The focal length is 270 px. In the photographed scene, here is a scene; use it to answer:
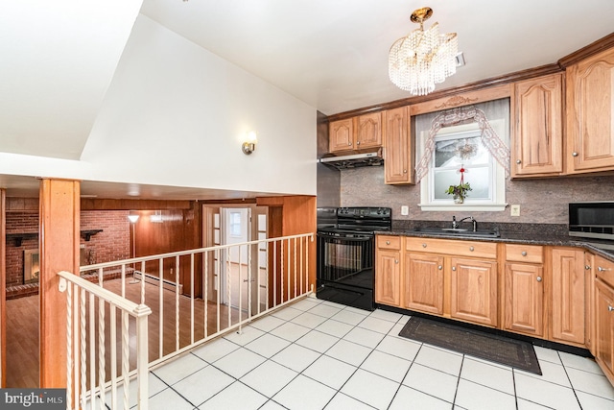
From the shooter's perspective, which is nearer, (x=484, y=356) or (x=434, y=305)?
(x=484, y=356)

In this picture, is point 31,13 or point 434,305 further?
point 434,305

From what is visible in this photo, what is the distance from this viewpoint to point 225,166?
236cm

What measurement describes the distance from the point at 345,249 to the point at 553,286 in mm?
1871

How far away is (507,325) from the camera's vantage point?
2408 mm

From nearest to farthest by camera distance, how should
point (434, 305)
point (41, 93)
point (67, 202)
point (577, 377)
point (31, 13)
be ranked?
point (31, 13), point (41, 93), point (67, 202), point (577, 377), point (434, 305)

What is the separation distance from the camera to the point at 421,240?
284 centimetres

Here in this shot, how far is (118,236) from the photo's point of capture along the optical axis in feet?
22.0

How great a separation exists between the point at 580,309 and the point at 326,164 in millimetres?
2794

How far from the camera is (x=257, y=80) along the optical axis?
2648 millimetres

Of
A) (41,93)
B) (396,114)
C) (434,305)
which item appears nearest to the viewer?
(41,93)

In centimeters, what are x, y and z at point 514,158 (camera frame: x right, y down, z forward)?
(201, -45, 265)

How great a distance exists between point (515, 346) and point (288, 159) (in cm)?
272

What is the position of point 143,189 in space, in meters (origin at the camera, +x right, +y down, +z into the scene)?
(-1.39, -0.13, 2.32)

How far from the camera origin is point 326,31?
1.98 metres

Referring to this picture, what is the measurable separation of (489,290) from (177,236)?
534cm

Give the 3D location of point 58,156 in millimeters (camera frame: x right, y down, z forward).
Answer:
(-1357, -262, 1492)

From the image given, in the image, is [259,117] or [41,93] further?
[259,117]

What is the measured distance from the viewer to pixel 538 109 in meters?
2.50

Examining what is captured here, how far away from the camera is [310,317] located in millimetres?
2926

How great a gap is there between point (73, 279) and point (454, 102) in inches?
139

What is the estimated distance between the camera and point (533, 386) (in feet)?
5.91

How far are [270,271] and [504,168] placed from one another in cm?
335
